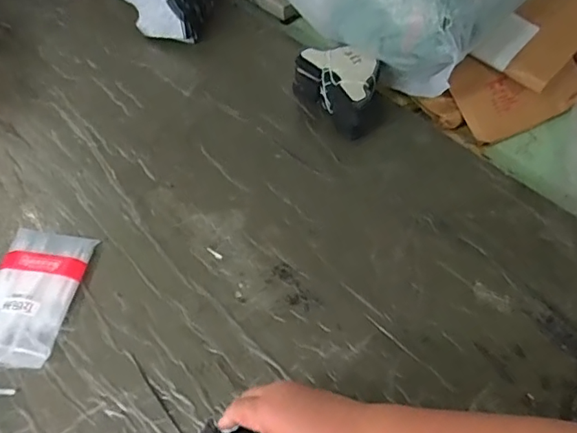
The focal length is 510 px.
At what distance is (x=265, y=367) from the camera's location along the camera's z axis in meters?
0.604

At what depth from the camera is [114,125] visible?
79.2 centimetres

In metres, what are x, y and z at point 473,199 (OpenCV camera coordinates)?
(0.255, -0.024, 0.712)

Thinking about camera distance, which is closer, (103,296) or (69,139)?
(103,296)

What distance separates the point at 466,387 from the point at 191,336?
32.5 cm

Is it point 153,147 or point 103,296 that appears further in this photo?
point 153,147

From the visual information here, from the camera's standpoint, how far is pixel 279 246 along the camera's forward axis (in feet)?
2.250

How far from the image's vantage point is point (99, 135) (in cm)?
78.1

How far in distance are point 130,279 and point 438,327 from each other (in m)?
0.392

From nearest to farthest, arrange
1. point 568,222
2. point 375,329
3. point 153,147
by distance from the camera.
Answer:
1. point 375,329
2. point 568,222
3. point 153,147

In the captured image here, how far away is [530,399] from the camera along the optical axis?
1.898 ft

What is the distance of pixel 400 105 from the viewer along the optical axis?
81.1cm

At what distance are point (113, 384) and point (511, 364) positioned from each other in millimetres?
462

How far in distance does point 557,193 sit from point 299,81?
0.432m

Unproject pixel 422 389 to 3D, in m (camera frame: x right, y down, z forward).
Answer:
(0.153, 0.198, 0.591)

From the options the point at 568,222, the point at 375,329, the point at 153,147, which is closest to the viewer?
the point at 375,329

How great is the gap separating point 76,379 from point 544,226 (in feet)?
2.037

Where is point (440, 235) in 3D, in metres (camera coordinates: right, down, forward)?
(0.201, 0.026, 0.683)

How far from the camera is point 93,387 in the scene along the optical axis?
594 millimetres

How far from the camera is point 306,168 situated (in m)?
0.746

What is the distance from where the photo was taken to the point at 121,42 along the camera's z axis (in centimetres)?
87.9

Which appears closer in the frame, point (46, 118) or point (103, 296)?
point (103, 296)

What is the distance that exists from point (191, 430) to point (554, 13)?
79.6 cm
